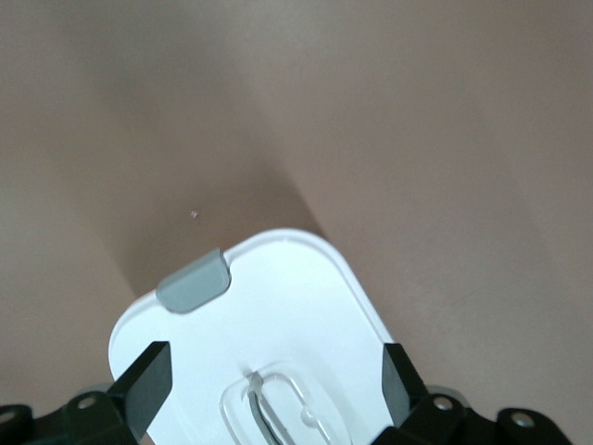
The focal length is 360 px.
Operator: vector from the fingertips to the lid, camera axes (x right, y down, z forward), in centimeters?
Robot: (-0.6, -0.4, 13.4)
Operator: Quick one: the clip relative to the gripper fingertips, in centimeters, axes x right, y down, z forward?
Robot: (-7.7, -1.7, 13.0)
